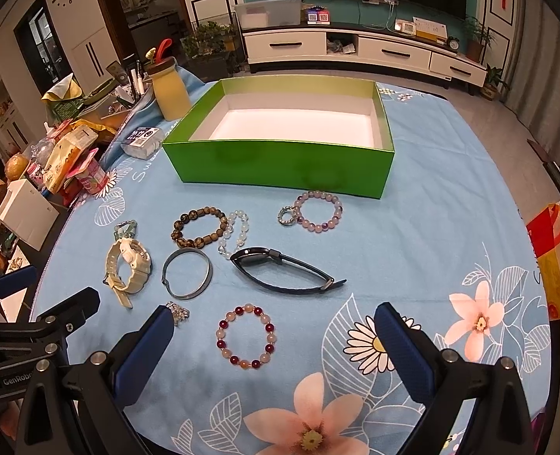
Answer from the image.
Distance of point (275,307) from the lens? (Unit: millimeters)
216 mm or so.
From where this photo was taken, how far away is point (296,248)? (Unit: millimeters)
248 mm, roughly.
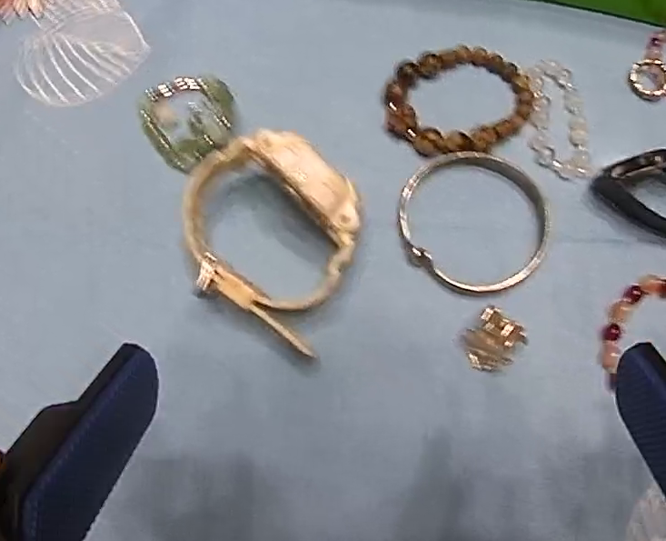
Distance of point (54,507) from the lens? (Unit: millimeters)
74 mm or so.
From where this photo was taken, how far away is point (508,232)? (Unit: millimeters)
218 mm, roughly.
